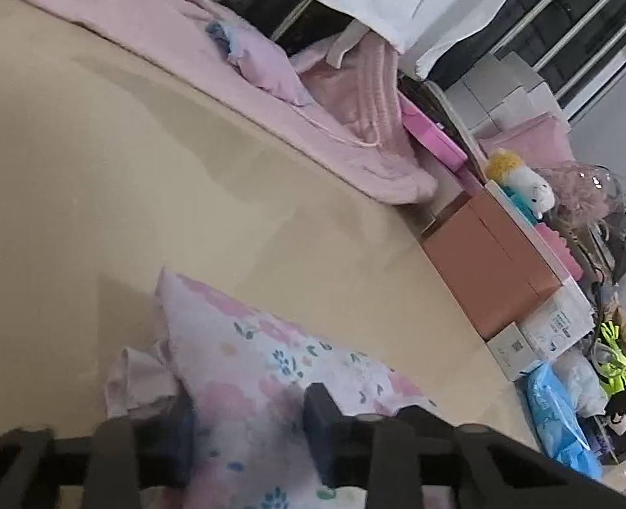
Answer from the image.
Q1. Where in the image can you see a pink floral garment?
A1. (255, 392)

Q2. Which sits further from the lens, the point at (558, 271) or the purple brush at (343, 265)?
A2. Not in frame

Q3. Let me know whether the point at (614, 151) is farther from the camera than 54 cm.
A3. Yes

